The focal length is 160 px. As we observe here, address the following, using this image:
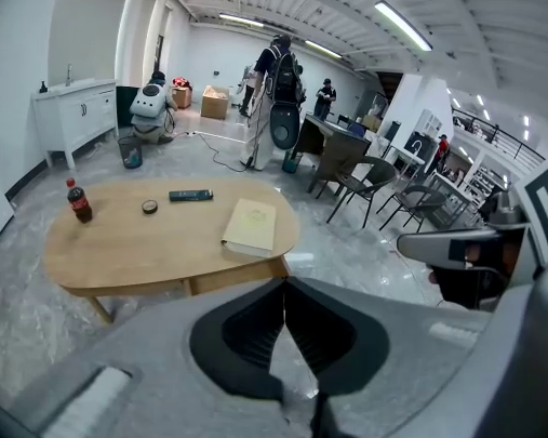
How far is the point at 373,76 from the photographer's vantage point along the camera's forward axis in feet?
12.671

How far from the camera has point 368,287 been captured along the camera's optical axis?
1.080m

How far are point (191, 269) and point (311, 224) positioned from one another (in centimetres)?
115.8

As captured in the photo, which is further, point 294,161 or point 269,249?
point 294,161

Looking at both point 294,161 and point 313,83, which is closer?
point 294,161

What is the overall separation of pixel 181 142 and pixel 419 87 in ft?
15.709

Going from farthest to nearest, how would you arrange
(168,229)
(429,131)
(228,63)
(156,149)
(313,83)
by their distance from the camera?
(313,83) > (228,63) > (429,131) > (156,149) > (168,229)

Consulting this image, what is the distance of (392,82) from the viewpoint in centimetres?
322.6

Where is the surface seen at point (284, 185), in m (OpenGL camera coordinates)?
(0.120, 0.378, -1.811)

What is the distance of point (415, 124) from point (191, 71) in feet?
20.736

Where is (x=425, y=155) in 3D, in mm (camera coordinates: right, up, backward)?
(3373, 1330, -2616)

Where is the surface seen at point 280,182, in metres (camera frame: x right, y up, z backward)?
(0.072, 0.423, -1.843)

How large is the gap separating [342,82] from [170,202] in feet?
20.588

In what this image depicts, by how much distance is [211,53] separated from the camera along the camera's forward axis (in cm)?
325.7

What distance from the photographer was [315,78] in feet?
13.058

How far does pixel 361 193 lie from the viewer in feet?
4.145

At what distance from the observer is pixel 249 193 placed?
2.500 feet

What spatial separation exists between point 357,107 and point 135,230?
6.836 meters

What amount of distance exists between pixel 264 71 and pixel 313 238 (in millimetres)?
1678

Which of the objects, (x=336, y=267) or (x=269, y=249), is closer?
(x=269, y=249)

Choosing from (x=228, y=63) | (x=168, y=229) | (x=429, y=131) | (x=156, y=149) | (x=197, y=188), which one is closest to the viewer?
(x=168, y=229)

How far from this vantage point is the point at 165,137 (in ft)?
6.170

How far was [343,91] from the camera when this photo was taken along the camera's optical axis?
429.7 centimetres
